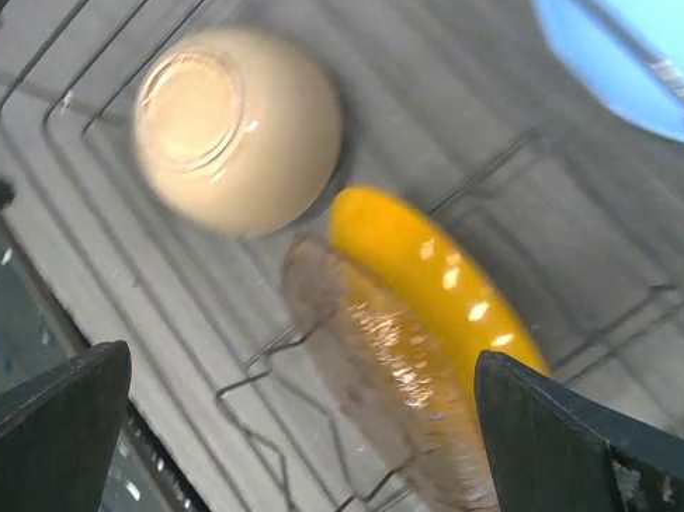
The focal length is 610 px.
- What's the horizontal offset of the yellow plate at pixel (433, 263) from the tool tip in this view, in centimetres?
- Looks like 5.1 centimetres to the right.
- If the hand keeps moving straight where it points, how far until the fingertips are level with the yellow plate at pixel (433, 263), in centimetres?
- About 7.8 centimetres, forward only.
